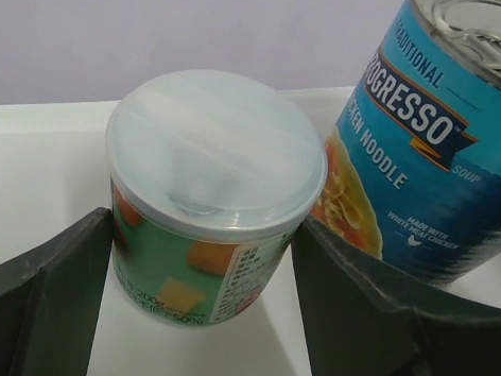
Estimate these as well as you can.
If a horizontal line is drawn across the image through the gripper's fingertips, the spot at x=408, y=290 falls below it.
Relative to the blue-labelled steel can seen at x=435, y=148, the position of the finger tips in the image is lower.
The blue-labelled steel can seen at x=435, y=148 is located 8 cm from the end effector's fingertips.
